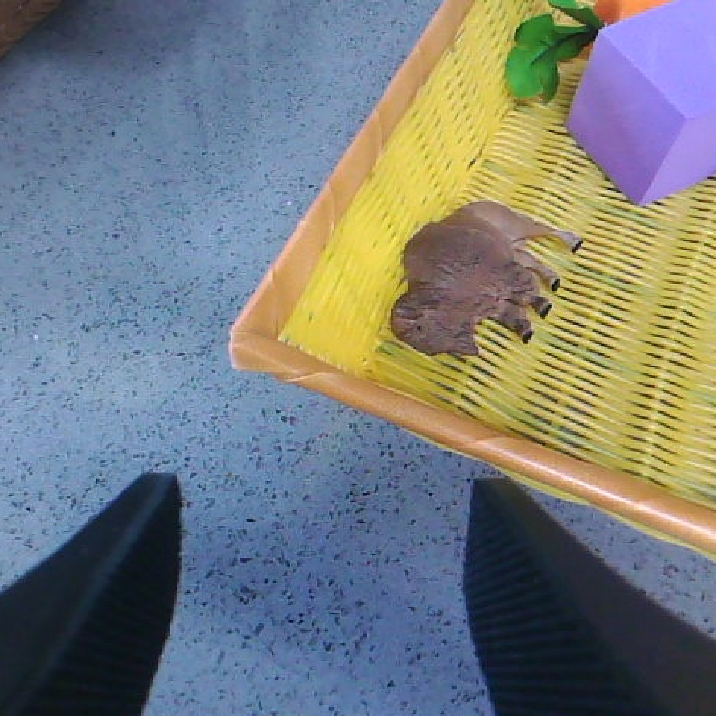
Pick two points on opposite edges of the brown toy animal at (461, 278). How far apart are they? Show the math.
Actual span ≈ 6.0 cm
Edge pixels: (404, 255), (546, 312)
Apparent span = √((546 - 404)² + (312 - 255)²) = 153 px
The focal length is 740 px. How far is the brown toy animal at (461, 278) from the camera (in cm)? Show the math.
Depth = focal length × actual span / apparent span = 740 × 6.0 / 153 = 29.0 cm
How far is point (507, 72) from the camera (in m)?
0.36
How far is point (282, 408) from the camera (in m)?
0.30
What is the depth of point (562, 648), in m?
0.08
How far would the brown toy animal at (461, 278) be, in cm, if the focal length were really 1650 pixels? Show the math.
Depth = focal length × actual span / apparent span = 1650 × 6.0 / 153 = 64.7 cm
